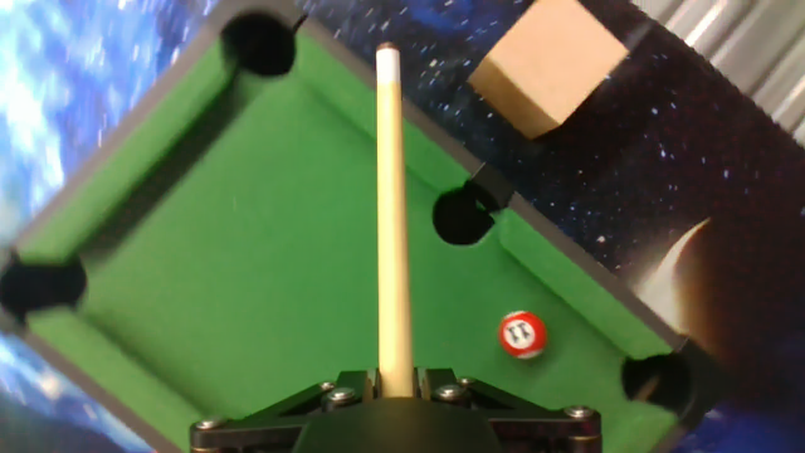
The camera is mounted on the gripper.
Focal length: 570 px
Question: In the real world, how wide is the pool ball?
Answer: Approximately 2.5cm

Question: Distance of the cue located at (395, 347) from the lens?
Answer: Approximately 16.3cm

